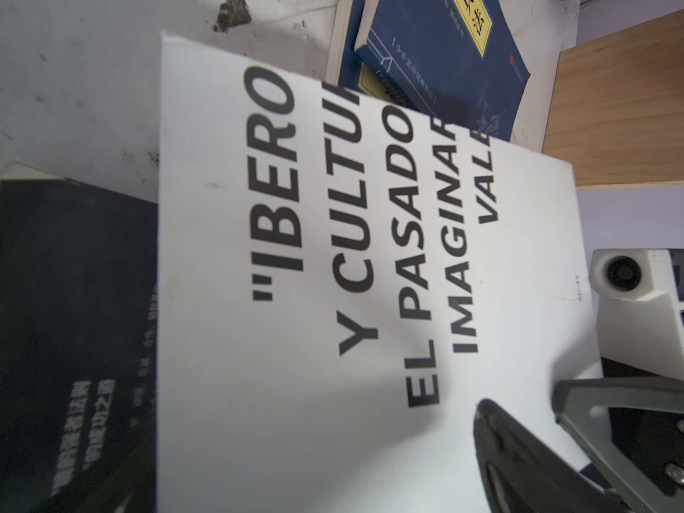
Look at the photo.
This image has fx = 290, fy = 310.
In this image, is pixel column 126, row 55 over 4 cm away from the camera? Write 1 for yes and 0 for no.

1

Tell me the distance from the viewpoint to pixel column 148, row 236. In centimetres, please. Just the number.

9.6

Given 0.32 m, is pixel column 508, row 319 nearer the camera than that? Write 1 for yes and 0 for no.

1

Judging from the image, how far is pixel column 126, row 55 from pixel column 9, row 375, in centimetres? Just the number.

10.2

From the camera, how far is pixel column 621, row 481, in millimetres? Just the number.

141

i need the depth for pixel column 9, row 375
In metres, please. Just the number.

0.069

